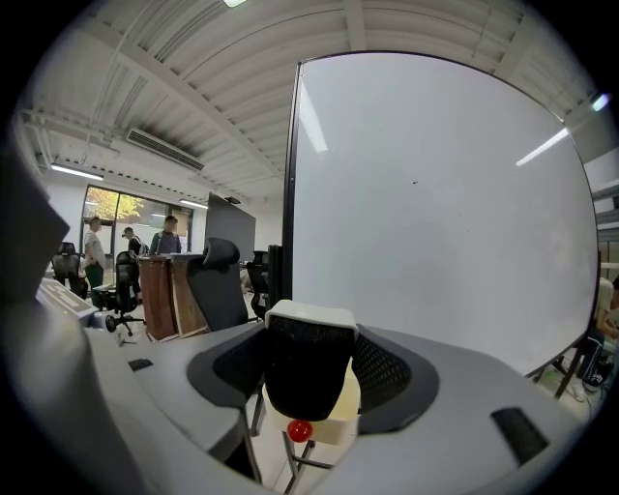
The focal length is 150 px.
### Estimate how far from the lens point column 277, row 278 is. Answer in a sentence.
From the viewpoint of this photo, point column 277, row 278 is 0.23 m away.

### Estimate how far from the lens point column 315, row 112 is. Answer in a sentence.
From the viewpoint of this photo, point column 315, row 112 is 0.24 m away.

### Estimate how far from the lens point column 289, row 226 is. Answer in a sentence.
From the viewpoint of this photo, point column 289, row 226 is 0.23 m away.

